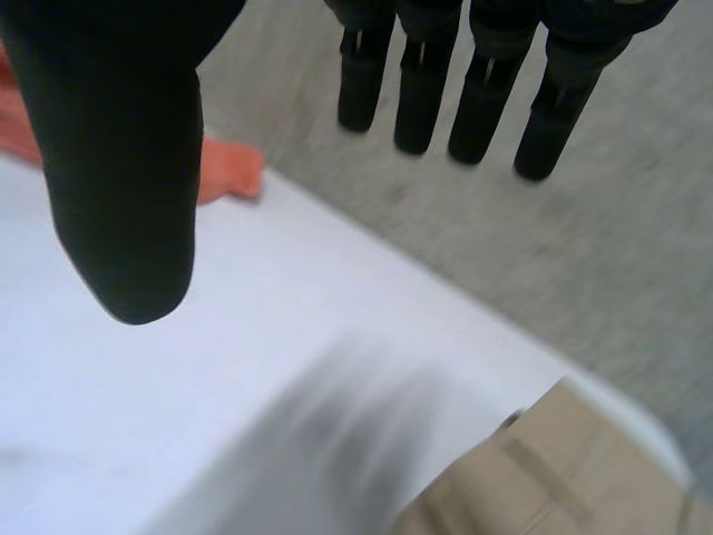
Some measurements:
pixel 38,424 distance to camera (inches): 8.4
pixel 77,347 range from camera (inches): 10.2
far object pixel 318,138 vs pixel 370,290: pixel 318,138
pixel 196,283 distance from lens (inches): 14.0
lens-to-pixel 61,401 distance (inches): 8.9
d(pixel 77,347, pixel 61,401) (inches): 1.6
